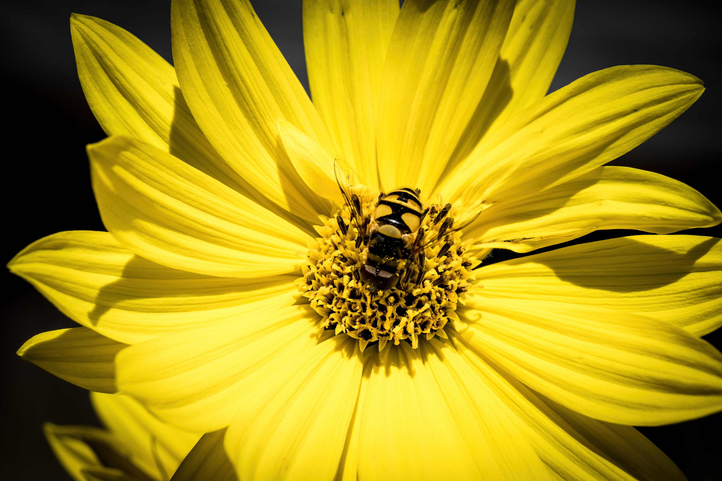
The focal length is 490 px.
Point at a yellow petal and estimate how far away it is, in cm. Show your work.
Position in the image: (136, 287)
Edges: (8, 265), (292, 302)
Apparent size = sqrt((292 - 8)^2 + (302 - 265)^2) = 286 px
Actual size: about 2.9 cm
Depth = focal length * actual size / apparent size = 490 * 2.9 / 286 = 5.0 cm
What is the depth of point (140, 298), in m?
0.051
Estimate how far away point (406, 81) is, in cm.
5.8
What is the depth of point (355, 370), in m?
0.056
